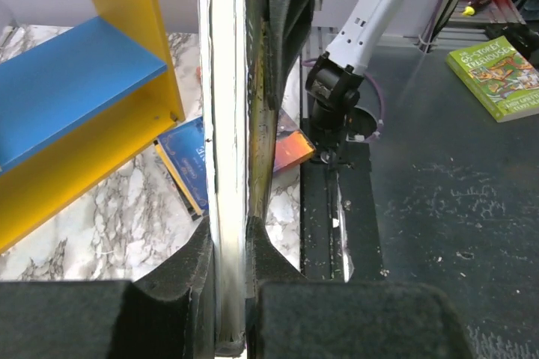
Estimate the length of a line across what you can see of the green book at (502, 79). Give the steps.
Real size ~ 20.3 cm
Opposite edges: (471, 46), (533, 113)
Apparent size = sqrt((533 - 471)**2 + (113 - 46)**2) = 91 px
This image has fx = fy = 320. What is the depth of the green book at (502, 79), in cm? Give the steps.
Distance = focal length * real size / apparent size = 320 * 20.3 / 91 = 71.4 cm
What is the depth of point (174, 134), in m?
0.52
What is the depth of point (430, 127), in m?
0.65
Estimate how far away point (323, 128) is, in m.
0.62
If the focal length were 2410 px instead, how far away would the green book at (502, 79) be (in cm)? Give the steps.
Distance = focal length * real size / apparent size = 2410 * 20.3 / 91 = 537.6 cm
